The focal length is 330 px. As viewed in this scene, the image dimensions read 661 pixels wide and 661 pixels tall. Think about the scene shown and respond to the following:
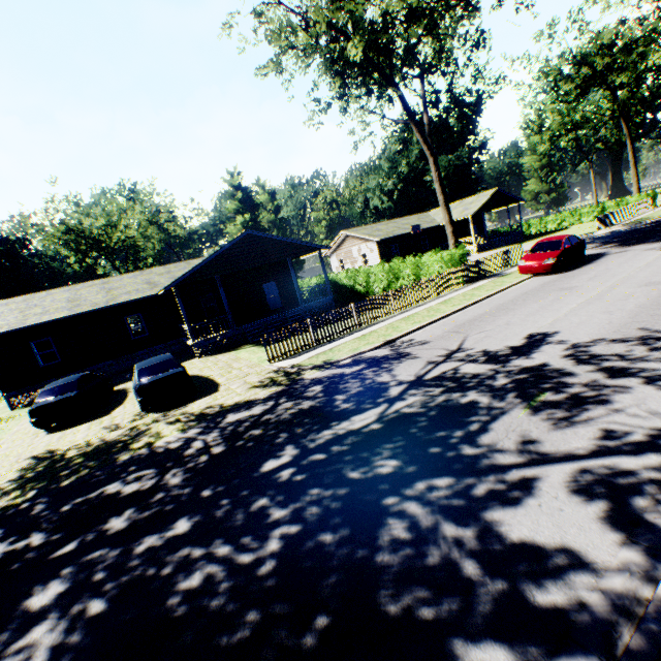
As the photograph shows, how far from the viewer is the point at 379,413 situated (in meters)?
7.43

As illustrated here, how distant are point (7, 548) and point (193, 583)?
15.1 ft

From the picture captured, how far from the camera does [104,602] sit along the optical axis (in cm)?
439

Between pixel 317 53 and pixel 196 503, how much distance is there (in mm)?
23722

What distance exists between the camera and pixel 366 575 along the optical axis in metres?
3.81

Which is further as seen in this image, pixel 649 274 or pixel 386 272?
pixel 386 272

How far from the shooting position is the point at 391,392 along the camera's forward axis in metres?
8.30

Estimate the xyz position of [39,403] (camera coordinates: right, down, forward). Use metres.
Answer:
(-11.40, 2.86, 12.96)

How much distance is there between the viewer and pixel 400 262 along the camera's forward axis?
2327cm

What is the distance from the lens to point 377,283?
85.5ft

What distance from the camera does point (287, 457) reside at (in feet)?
21.9

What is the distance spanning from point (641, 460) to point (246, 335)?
18.6m

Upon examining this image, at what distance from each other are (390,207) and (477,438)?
58758mm

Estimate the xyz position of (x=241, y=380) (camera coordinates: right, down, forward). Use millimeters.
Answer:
(-3491, 1957, 12914)

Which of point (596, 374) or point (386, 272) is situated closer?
point (596, 374)

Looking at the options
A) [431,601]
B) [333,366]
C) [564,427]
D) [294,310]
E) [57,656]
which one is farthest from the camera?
[294,310]

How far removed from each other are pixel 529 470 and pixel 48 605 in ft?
22.9

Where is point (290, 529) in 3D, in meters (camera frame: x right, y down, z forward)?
(-0.58, 2.88, 4.79)

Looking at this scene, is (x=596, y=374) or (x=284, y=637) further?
(x=596, y=374)

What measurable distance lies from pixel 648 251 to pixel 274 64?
82.5ft

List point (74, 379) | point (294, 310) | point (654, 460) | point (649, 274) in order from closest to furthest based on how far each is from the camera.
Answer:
point (654, 460)
point (649, 274)
point (74, 379)
point (294, 310)

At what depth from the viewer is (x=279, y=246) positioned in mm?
22156

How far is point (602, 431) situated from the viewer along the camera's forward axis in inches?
200
